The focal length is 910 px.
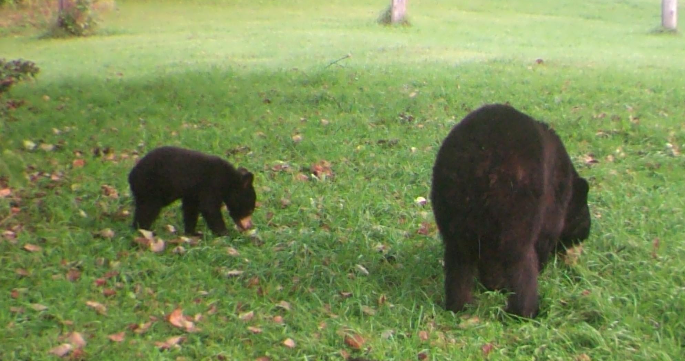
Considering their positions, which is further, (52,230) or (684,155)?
(684,155)

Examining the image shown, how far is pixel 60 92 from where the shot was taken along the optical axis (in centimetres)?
1279

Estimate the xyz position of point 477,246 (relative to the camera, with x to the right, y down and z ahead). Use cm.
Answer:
(79, 39, 527)

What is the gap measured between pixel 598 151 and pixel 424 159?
1.86m

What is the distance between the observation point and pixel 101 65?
1602cm

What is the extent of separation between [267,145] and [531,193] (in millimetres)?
4798

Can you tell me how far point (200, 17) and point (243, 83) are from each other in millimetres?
13149

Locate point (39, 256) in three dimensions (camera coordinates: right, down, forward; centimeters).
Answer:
(-213, 54, 652)

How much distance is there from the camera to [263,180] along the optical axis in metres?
8.44

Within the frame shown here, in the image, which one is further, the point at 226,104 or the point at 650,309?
the point at 226,104

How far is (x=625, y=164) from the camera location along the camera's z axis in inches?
346

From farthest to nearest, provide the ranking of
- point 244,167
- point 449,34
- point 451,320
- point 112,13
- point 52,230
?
point 112,13
point 449,34
point 244,167
point 52,230
point 451,320

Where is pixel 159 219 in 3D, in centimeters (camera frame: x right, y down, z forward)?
(-152, 33, 767)

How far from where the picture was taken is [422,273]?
6136 millimetres

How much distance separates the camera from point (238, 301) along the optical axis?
227 inches

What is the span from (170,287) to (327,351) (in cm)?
145

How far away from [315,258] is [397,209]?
1.28 metres

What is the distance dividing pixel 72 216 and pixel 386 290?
9.52 ft

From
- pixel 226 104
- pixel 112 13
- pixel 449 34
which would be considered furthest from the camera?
pixel 112 13

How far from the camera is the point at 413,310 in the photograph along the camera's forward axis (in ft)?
18.1

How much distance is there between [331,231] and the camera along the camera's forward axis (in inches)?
275

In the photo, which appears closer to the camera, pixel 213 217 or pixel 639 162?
pixel 213 217

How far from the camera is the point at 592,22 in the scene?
2453 centimetres
